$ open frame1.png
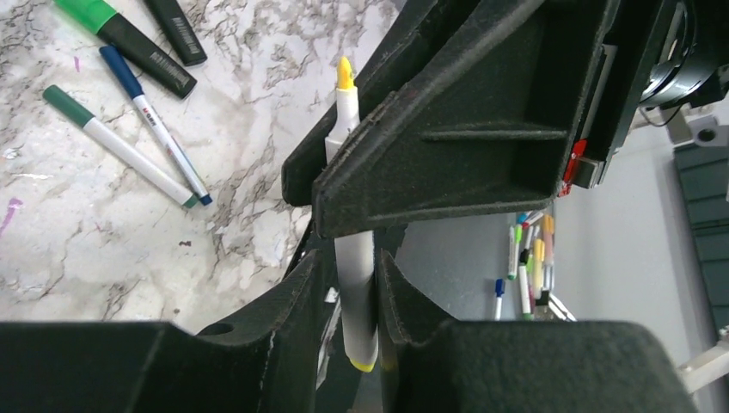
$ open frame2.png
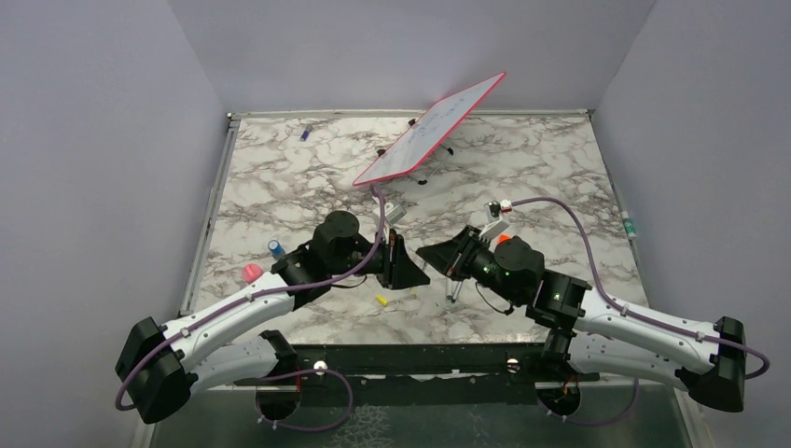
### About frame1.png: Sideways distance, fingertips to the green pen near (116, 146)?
The lateral offset of the green pen near (116, 146) from the gripper fingertips is 7.1 inches left.

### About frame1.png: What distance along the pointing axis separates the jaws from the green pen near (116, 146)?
In the gripper's forward direction, the gap from the tips to the green pen near (116, 146) measures 5.3 inches.

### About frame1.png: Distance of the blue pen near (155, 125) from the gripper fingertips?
The distance from the fingertips to the blue pen near (155, 125) is 9.4 inches.

